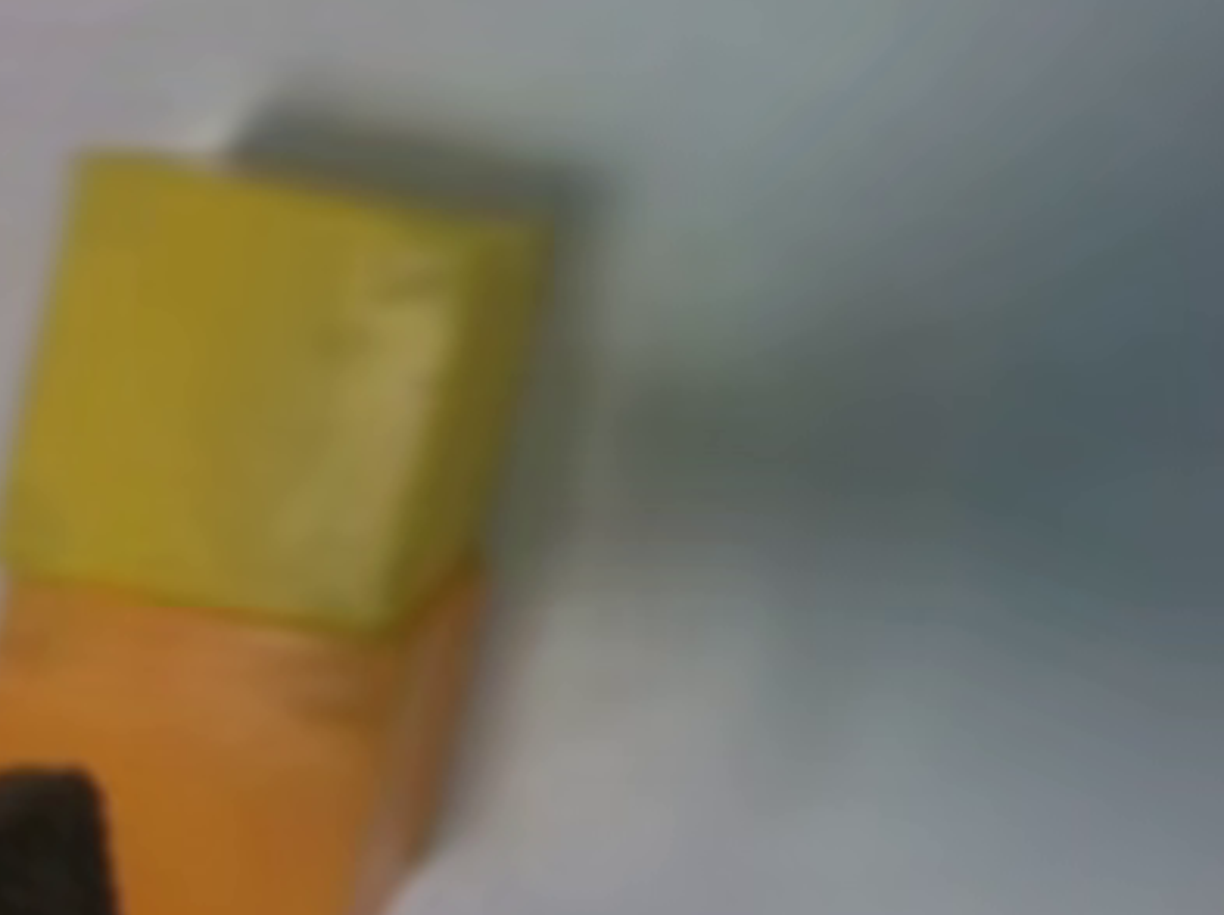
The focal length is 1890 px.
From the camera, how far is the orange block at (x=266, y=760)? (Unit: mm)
Depth: 174mm.
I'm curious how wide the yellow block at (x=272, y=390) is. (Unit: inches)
Looks like 1.9in.
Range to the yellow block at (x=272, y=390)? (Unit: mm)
Approximately 174mm.
